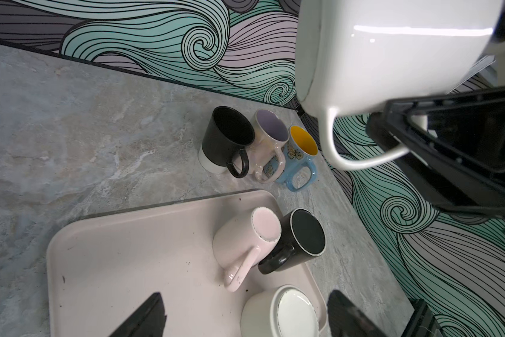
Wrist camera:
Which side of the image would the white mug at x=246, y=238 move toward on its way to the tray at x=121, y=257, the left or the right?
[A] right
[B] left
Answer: [B]
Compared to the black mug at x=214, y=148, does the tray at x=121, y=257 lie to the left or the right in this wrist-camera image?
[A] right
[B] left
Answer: [B]
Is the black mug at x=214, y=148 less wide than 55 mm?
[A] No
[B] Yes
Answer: [A]
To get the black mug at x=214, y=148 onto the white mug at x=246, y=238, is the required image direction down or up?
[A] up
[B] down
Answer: [B]
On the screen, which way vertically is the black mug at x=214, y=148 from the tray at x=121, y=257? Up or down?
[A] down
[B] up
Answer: [B]
